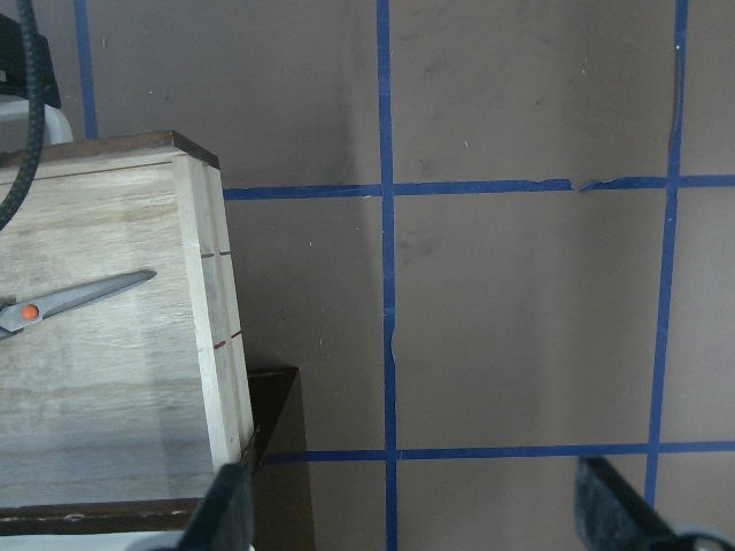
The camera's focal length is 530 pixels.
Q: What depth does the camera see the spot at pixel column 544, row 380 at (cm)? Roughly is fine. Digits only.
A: 47
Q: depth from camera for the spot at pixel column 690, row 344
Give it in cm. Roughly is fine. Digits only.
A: 46
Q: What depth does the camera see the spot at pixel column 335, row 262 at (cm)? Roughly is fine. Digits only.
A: 45
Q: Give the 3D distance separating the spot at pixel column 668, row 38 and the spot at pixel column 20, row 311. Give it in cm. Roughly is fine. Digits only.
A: 52
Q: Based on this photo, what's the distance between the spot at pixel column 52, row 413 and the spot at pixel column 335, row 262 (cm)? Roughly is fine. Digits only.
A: 23
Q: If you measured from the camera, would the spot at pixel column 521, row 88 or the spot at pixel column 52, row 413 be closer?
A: spot at pixel column 52, row 413
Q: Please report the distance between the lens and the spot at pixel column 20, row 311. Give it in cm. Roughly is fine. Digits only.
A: 35
